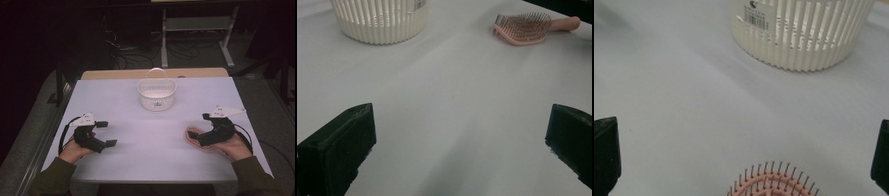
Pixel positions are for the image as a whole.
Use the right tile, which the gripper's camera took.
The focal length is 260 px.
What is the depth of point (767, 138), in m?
0.225
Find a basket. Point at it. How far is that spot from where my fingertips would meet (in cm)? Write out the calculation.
Where the fingertips would meet: at (740, 120), depth ≈ 11.2 cm
Basket: at (807, 17), depth ≈ 22.4 cm
Ahead = object depth − fingertip depth = 22.4 − 11.2 = 11.2 cm
Right of the fingertips ≈ 6.7 cm
Down from the fingertips ≈ -8.3 cm
Distance = √(ahead² + right² + down²) = √(11.2² + 6.7² + (-8.3)²) = 15.5 cm
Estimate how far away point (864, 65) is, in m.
0.275
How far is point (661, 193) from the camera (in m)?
0.201
